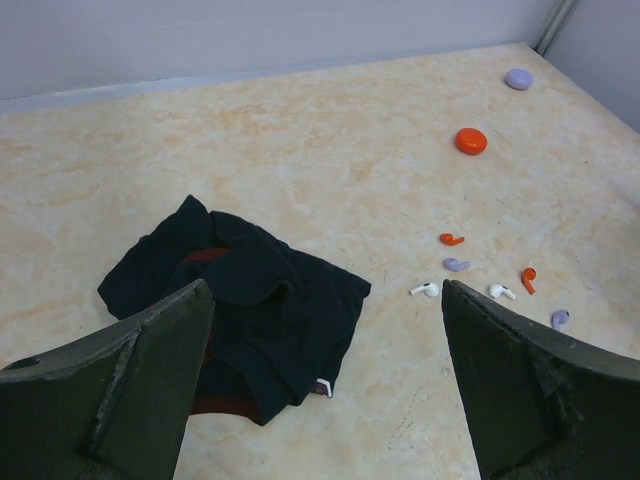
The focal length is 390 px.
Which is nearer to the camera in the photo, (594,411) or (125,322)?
(594,411)

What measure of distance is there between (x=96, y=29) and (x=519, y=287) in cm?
64.1

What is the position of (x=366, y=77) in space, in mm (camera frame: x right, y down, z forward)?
(74, -291, 693)

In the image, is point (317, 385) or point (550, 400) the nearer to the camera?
point (550, 400)

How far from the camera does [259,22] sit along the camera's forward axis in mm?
597

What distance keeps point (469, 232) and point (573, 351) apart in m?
0.452

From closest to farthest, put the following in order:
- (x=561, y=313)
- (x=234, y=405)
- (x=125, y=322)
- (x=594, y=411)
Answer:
(x=594, y=411), (x=125, y=322), (x=234, y=405), (x=561, y=313)

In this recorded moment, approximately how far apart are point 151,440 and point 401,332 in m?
0.346

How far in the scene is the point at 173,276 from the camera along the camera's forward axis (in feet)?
1.185

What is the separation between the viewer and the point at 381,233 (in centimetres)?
49.3

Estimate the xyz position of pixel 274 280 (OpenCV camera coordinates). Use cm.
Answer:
(-4.8, 3.8, 36.9)

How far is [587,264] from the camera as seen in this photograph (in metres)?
0.504

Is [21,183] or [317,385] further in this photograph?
[21,183]

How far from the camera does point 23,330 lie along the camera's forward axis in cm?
37.1

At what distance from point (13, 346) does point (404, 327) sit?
1.254ft

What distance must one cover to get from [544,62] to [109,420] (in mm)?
977

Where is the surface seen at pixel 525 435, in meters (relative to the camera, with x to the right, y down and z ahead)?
(0.046, 0.045, 0.089)

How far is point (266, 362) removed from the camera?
33.6 centimetres

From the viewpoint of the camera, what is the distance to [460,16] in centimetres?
73.7

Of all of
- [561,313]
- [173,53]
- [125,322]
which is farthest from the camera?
[173,53]

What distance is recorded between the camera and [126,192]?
48.2 centimetres

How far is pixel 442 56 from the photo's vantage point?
2.532ft

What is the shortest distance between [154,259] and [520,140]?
0.585m
